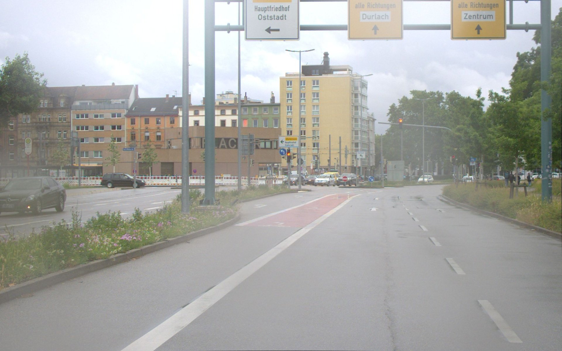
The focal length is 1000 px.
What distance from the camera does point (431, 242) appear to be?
21.6 metres

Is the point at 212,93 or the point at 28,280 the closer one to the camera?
the point at 28,280

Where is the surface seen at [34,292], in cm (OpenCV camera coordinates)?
(-271, 133, 1109)

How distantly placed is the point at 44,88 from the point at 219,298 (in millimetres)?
63964

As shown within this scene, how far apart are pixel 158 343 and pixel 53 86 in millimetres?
67228

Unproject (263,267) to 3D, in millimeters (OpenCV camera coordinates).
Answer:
(-232, 1425, 15035)

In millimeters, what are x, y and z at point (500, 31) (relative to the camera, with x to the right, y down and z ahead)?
(6997, -4413, 31630)

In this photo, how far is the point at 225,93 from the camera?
1267 inches

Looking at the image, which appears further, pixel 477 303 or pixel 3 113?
pixel 3 113

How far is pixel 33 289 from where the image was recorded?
36.3 ft

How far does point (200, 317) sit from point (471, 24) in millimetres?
23620

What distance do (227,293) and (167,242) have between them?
6.42 m

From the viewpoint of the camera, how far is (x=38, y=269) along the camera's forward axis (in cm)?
1169

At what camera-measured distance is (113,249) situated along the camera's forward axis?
578 inches

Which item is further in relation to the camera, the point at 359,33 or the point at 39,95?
the point at 39,95

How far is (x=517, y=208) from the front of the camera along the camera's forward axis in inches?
1361

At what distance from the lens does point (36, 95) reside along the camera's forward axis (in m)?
72.1

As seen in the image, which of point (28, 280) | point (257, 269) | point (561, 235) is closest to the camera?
point (28, 280)

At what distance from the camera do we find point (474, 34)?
31.6m

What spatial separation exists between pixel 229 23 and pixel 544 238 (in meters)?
12.8

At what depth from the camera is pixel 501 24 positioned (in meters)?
31.6

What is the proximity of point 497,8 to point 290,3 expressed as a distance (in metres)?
6.54

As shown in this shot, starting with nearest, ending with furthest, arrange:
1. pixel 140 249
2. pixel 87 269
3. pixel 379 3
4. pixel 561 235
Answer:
pixel 87 269
pixel 140 249
pixel 561 235
pixel 379 3
